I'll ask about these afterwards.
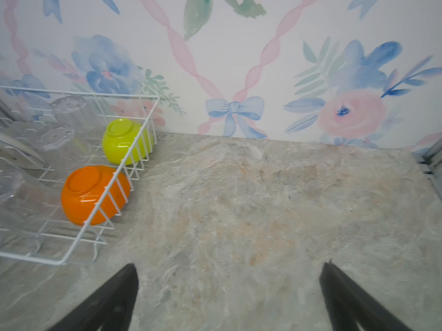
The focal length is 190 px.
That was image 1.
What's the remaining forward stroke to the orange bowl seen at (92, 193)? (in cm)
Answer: 21.2 cm more.
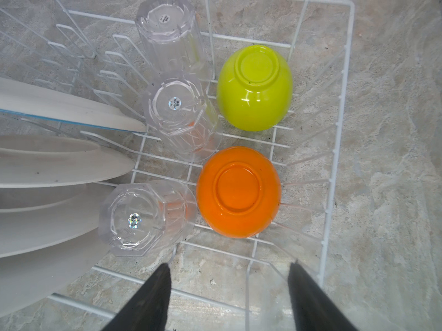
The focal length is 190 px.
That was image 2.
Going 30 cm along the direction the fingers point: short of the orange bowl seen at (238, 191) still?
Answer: No
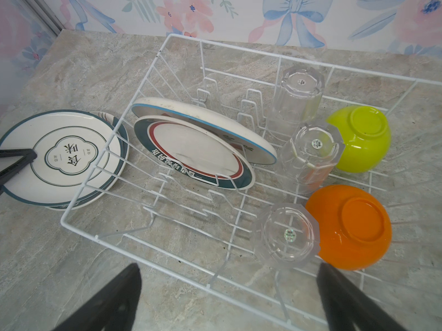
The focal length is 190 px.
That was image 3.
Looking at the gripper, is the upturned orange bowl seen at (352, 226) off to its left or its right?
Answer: That's right.
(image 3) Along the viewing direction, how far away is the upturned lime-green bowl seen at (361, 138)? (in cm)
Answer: Close to 27.8 cm.
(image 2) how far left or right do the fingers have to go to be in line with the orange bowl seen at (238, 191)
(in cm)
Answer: Best guess: 1.2 cm to the right.
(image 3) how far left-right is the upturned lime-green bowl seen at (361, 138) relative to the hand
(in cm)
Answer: 19.9 cm to the right, more or less.
